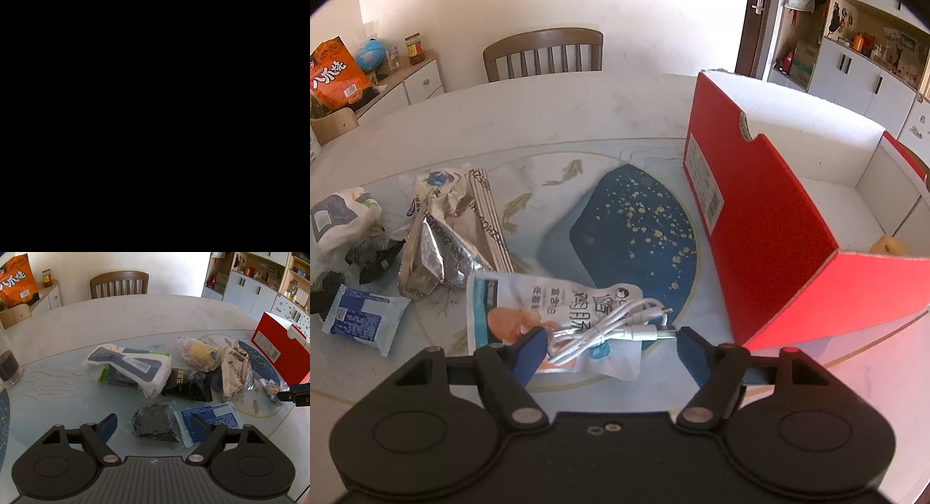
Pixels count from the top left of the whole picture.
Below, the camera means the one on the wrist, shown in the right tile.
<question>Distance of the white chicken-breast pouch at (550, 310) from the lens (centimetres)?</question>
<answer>~15.8 cm</answer>
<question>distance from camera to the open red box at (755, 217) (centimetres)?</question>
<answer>~15.0 cm</answer>
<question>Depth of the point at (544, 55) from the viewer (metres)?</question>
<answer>~0.898 m</answer>
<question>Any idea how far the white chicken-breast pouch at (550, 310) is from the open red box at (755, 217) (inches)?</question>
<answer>~5.1 in</answer>
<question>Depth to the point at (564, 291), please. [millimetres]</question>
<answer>~163 mm</answer>
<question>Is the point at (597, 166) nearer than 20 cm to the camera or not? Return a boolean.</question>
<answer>False</answer>
